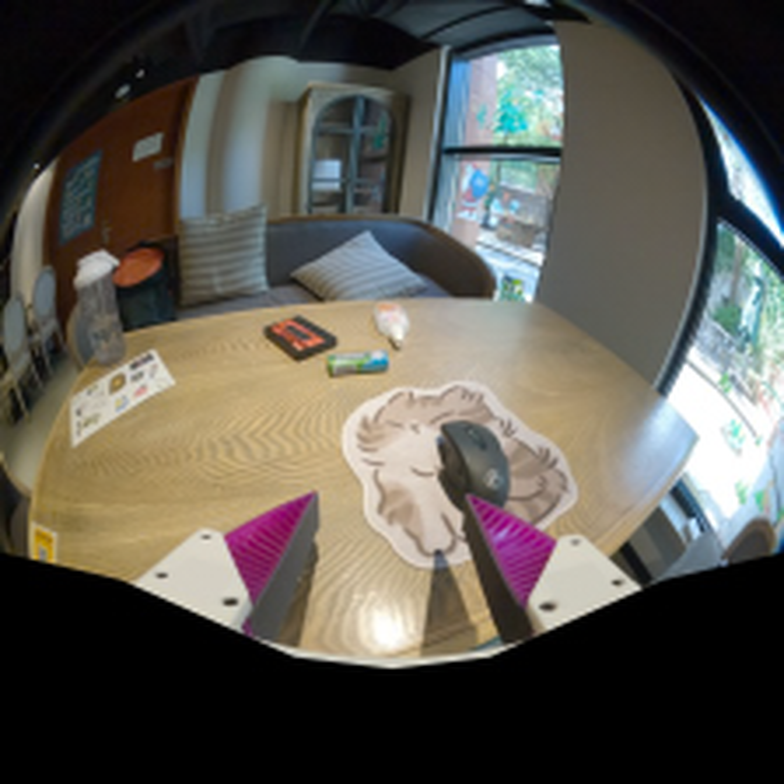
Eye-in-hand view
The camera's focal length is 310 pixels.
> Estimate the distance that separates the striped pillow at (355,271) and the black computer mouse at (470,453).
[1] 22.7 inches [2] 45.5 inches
2
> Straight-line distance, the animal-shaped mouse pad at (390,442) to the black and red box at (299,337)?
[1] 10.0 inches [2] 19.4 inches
1
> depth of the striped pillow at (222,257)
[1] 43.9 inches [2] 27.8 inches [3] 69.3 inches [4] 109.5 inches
1
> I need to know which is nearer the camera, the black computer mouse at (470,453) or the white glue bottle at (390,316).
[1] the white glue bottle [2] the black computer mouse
2
